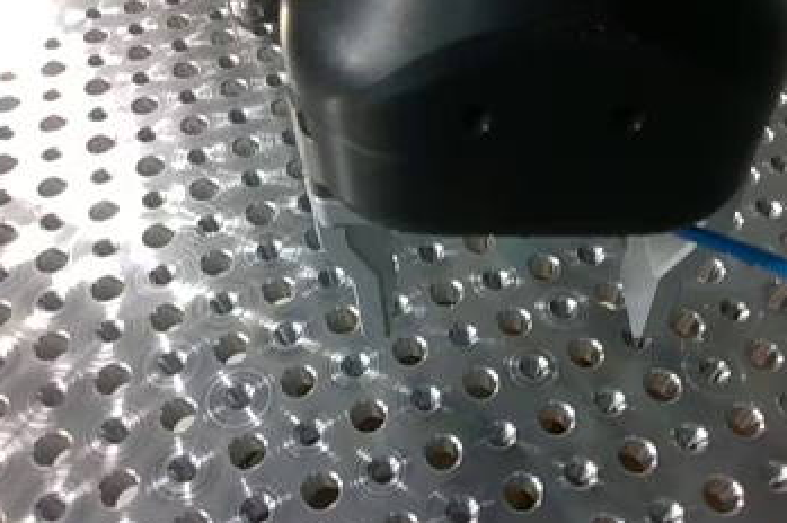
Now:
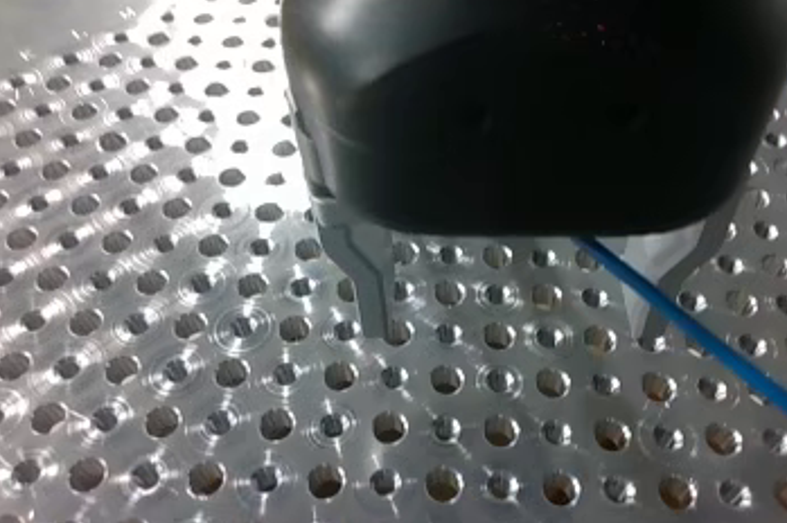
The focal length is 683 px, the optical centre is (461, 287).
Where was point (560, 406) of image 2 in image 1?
[602, 375]
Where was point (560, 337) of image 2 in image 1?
[573, 304]
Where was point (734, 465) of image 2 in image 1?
[782, 378]
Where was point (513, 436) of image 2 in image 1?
[569, 420]
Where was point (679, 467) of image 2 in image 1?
[736, 397]
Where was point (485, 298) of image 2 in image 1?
[483, 286]
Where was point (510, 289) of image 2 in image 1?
[507, 271]
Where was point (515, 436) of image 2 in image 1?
[571, 419]
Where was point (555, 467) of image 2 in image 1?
[623, 437]
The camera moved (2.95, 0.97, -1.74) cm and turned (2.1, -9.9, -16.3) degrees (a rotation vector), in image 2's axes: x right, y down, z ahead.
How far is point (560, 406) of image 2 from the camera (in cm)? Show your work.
In image 1: (602, 375)
Lens distortion: small
Without the rotation = (602, 375) rotated by (-2.1, 9.9, 16.3) degrees = (694, 461)
Parallax in x = 694 - 560 = 134 px
Pixels from centre = 694 - 461 = 233 px
Depth = (focal length × move right - pixels from centre × move ahead) / parallax = (683 × 2.95 - 233 × (-1.74)) / 134 = (2014.85 - (-405.42)) / 134 = 2420.27 / 134 = 18.1 cm
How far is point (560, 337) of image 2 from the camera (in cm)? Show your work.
In image 1: (573, 304)
Lens distortion: small
Without the rotation = (573, 304) rotated by (-2.1, 9.9, 16.3) degrees = (684, 380)
Parallax in x = 684 - 560 = 124 px
Pixels from centre = 684 - 461 = 223 px
Depth = (focal length × move right - pixels from centre × move ahead) / parallax = (683 × 2.95 - 223 × (-1.74)) / 124 = (2014.85 - (-388.02)) / 124 = 2402.87 / 124 = 19.4 cm
